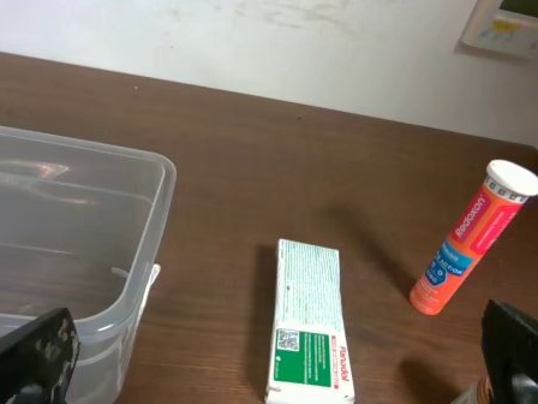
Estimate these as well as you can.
<question>In a selfie-style mirrored version of this photo, is the orange tube on the right side?</question>
<answer>No.</answer>
<question>If only the left half of the picture were kept, would the orange tube be cropped out?</question>
<answer>Yes.</answer>
